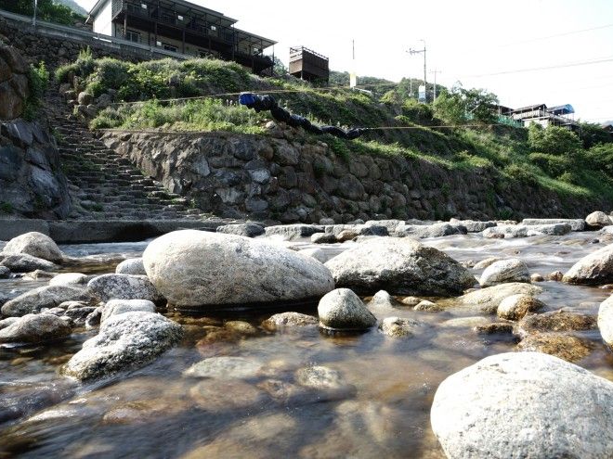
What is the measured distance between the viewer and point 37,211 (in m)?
7.83

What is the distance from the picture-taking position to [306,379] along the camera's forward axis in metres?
1.87

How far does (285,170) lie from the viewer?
11.5 meters

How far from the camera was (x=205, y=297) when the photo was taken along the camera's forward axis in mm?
2922

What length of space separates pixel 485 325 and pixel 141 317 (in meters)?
1.72

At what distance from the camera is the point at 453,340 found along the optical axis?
229 cm

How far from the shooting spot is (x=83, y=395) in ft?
5.70

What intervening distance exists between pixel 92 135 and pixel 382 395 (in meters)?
12.8

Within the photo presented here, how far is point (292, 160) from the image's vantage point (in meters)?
11.7

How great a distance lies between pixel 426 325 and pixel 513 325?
437 millimetres

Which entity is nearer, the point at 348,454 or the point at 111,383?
the point at 348,454

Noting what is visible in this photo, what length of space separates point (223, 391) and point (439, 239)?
6.34 m

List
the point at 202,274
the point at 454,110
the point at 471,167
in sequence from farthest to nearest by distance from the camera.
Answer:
the point at 454,110 → the point at 471,167 → the point at 202,274

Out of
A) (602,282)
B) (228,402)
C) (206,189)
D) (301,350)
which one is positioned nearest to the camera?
(228,402)

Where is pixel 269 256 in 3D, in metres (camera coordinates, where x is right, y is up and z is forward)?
(-0.24, -0.18, 3.06)

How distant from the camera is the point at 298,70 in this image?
99.7ft

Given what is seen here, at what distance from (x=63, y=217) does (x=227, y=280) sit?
6.55 metres

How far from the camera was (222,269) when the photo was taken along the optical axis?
2.92 meters

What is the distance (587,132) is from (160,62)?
4284cm

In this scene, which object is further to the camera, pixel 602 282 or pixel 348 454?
pixel 602 282

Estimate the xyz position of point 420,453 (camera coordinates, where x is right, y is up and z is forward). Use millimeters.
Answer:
(323, -638, 1327)

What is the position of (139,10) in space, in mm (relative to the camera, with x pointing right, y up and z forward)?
(-8987, 11813, 25245)

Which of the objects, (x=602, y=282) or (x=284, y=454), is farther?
(x=602, y=282)
